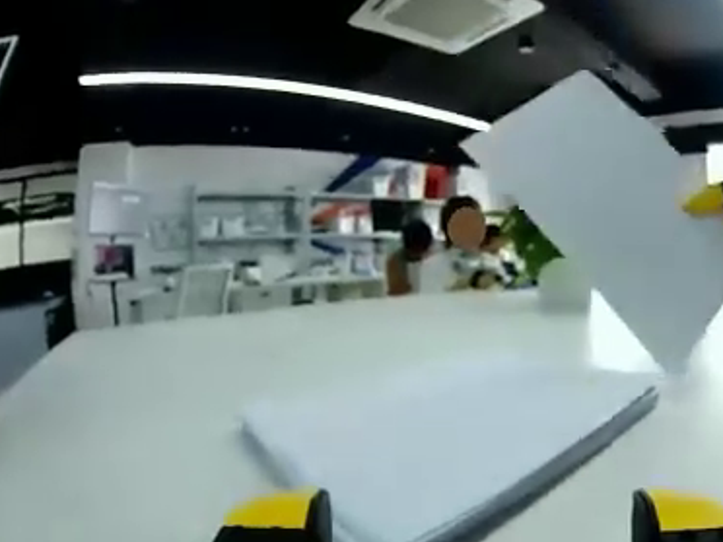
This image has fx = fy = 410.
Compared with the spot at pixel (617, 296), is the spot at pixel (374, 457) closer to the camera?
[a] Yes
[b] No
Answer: [a] Yes
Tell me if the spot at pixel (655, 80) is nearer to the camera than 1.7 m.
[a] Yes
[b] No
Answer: [b] No
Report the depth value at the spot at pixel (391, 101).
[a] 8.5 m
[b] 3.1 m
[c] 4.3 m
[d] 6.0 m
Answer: [c] 4.3 m
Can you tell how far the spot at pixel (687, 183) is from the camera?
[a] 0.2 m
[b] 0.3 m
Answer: [b] 0.3 m
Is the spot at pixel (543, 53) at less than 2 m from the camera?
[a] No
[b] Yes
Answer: [a] No
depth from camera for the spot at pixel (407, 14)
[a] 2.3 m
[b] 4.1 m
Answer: [a] 2.3 m
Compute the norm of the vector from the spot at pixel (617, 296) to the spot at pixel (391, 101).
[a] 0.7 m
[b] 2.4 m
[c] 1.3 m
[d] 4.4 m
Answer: [d] 4.4 m
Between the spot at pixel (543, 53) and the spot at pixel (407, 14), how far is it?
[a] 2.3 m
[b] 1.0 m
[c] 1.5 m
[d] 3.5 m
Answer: [c] 1.5 m
